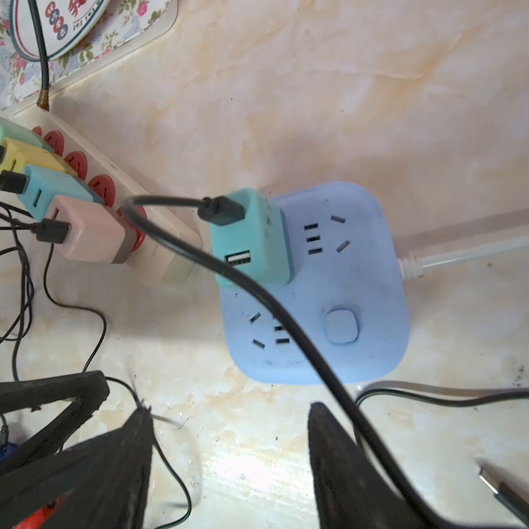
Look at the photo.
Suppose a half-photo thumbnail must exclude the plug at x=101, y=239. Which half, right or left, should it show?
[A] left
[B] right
B
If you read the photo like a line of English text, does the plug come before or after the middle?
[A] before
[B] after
A
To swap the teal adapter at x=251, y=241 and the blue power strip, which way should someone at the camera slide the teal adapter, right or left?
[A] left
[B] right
B
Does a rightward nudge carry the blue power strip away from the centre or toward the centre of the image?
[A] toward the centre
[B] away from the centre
B
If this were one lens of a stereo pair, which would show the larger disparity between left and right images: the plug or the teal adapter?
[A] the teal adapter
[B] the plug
A
